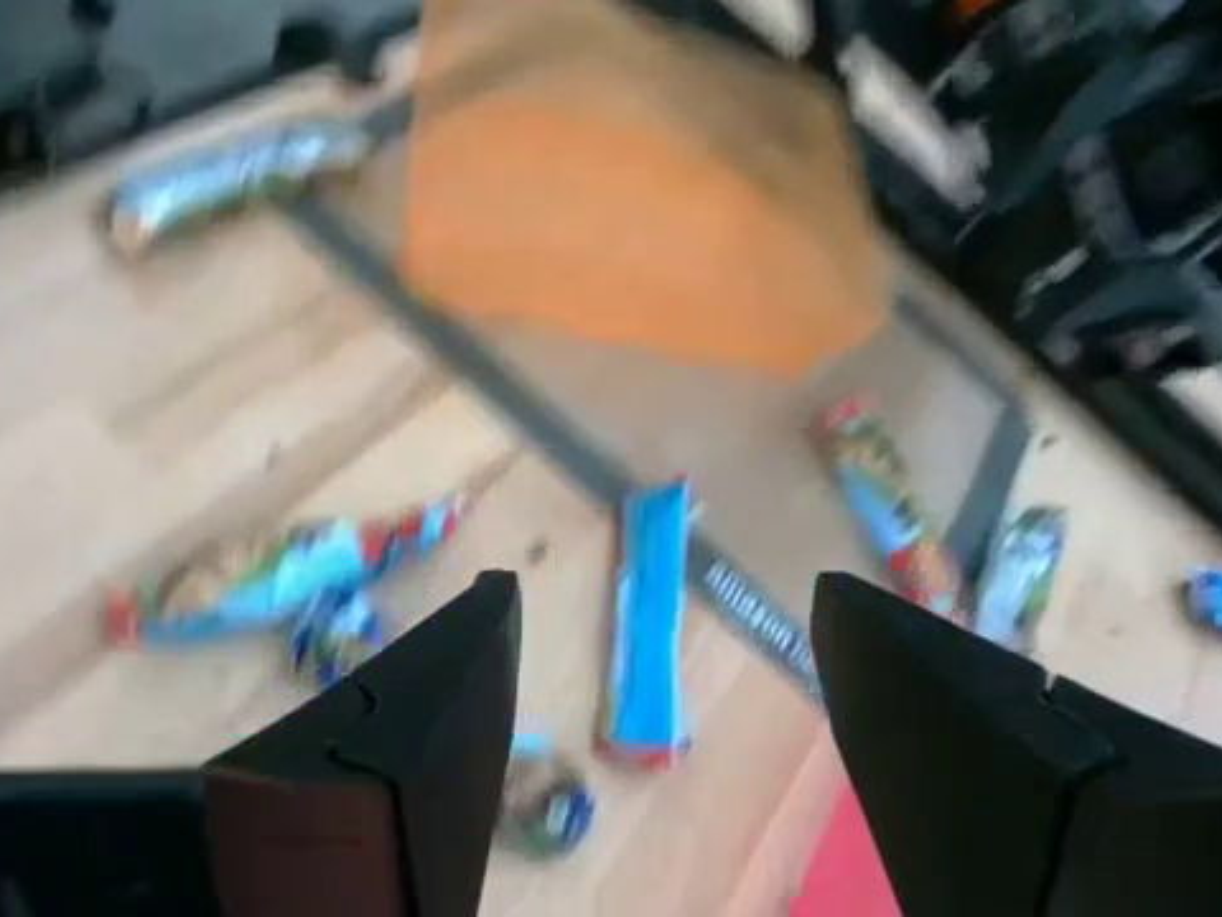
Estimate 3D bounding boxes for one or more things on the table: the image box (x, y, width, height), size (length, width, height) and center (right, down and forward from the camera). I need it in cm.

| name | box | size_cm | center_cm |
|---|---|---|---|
| colorful snack wrapper | [598, 479, 94, 290] | [11.9, 2.9, 2.8] | [1.4, 6.9, 35.3] |
| colorful snack wrapper | [107, 117, 267, 138] | [12.7, 3.2, 2.2] | [-17.1, -12.7, 37.6] |

